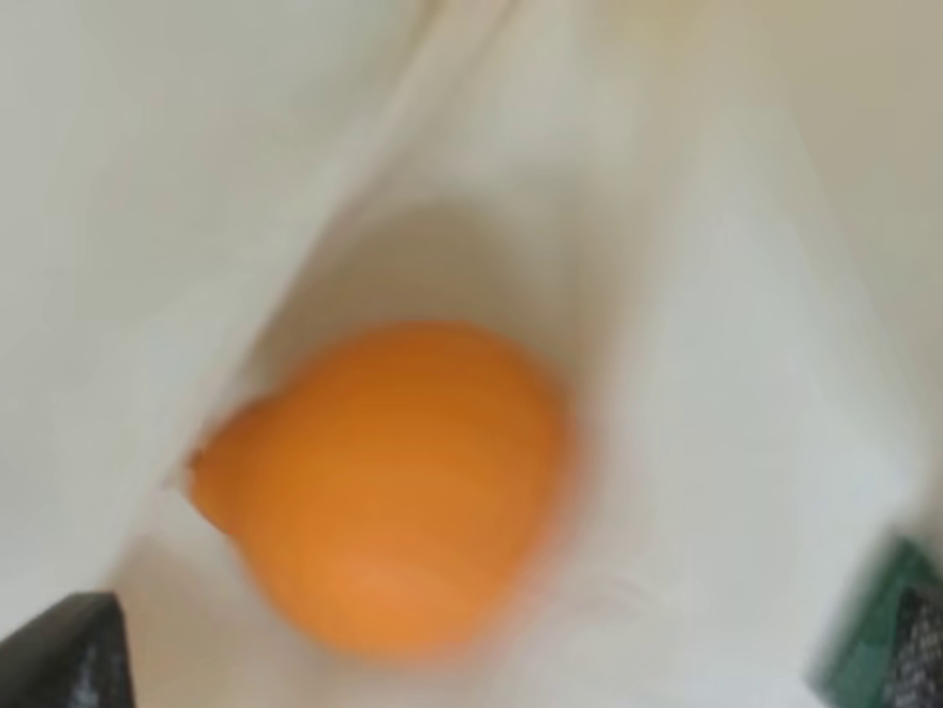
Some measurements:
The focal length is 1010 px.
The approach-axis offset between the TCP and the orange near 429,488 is 0.080 m.
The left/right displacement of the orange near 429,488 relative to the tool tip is 0.009 m to the left.
